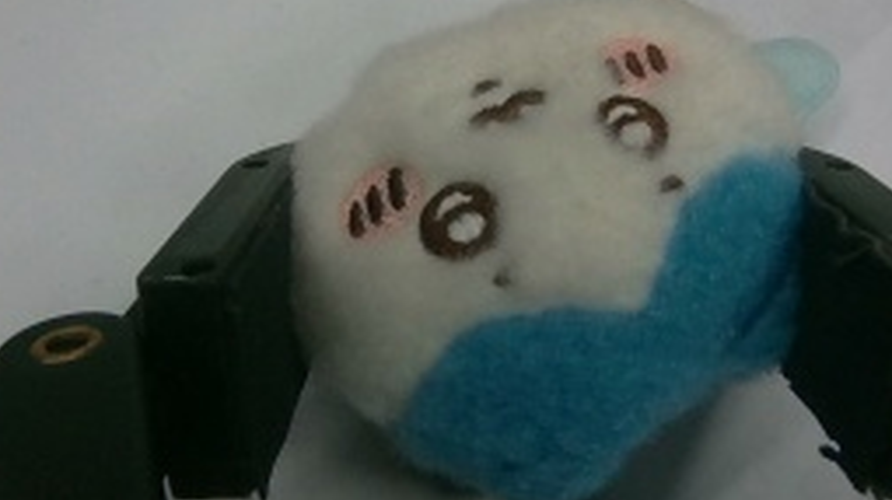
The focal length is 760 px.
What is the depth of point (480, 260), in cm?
7.1
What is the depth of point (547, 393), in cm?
7.1
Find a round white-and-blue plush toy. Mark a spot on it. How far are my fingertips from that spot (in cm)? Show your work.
Where the fingertips would meet: at (530, 222), depth: about 11.4 cm
Round white-and-blue plush toy: at (550, 201), depth: about 6.9 cm
Ahead = object depth - fingertip depth = 6.9 - 11.4 = -4.5 cm
Right of the fingertips: about -0.2 cm
Down from the fingertips: about -0.5 cm
Total distance = sqrt(ahead^2 + right^2 + down^2) = sqrt((-4.5)^2 + (-0.2)^2 + (-0.5)^2) = 4.5 cm
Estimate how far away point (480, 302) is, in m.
0.071
